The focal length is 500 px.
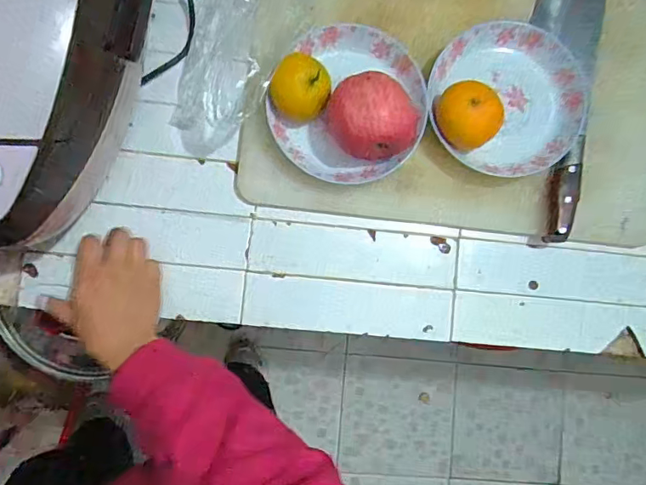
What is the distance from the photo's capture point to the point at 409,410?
4.015 feet

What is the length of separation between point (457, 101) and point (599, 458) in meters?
1.082

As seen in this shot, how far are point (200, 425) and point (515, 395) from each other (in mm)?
1034

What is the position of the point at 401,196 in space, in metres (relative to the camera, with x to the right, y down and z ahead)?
(0.087, -0.051, 0.556)

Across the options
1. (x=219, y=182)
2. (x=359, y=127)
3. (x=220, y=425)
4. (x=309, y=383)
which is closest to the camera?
(x=220, y=425)

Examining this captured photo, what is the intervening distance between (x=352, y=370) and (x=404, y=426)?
0.190 m

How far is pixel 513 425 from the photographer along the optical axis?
1.231m

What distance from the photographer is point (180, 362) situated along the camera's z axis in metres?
0.427

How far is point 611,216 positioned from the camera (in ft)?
1.903

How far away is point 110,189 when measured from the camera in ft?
1.817

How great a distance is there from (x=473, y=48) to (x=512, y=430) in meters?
1.002

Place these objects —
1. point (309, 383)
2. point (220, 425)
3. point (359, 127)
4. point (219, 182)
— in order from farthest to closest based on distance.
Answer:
1. point (309, 383)
2. point (219, 182)
3. point (359, 127)
4. point (220, 425)

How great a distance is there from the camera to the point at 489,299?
57.4cm

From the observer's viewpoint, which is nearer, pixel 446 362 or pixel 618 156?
pixel 618 156

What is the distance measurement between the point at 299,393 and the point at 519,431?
54.9cm

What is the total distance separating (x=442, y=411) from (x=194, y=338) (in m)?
0.638

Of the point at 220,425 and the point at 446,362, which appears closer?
the point at 220,425

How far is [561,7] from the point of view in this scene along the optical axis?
579mm

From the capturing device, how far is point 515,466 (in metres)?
1.249

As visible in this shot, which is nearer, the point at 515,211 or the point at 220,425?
the point at 220,425

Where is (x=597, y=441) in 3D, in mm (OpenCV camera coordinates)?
(646, 468, 1181)

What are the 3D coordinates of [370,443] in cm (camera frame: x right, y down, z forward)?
(11.5, 48.9, 122.0)

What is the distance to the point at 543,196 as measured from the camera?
55.9 cm
